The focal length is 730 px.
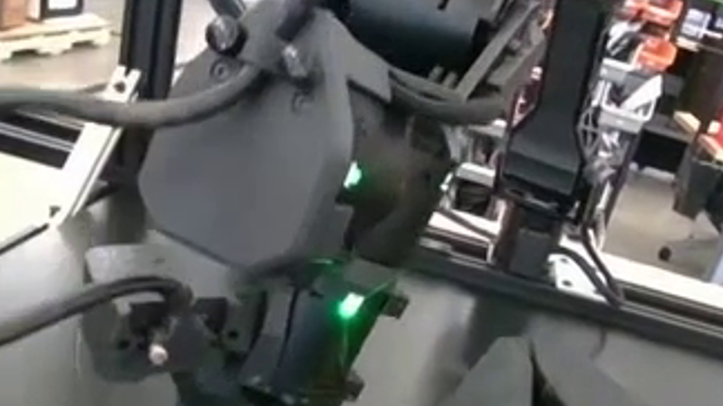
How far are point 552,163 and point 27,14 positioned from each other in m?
3.747

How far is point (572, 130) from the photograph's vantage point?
577 mm

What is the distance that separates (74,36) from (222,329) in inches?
157.39

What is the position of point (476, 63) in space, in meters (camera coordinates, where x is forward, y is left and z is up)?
(0.251, -0.041, 0.048)

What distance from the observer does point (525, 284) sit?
2.035 feet

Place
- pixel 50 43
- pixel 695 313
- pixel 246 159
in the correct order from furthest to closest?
1. pixel 50 43
2. pixel 695 313
3. pixel 246 159

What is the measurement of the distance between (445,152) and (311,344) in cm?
8.7

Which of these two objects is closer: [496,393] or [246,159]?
[496,393]

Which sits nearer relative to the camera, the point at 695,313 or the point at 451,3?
the point at 451,3

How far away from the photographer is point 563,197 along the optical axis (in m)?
0.602

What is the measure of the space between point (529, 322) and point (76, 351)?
33.8cm

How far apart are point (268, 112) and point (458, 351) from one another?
35.0 cm

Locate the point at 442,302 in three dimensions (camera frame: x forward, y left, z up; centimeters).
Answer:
(58.5, -6.8, -8.1)

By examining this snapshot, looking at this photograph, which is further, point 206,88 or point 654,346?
point 654,346

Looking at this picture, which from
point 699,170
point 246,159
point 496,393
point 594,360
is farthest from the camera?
point 699,170

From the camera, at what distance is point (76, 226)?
0.572m

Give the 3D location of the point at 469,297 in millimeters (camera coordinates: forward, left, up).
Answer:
(603, -93, -80)

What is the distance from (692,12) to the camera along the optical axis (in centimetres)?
235.0

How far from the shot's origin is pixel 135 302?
0.808 feet

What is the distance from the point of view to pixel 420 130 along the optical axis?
249 mm

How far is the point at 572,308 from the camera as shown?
0.617m

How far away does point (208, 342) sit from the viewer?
259 mm

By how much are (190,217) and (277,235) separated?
2.8 cm
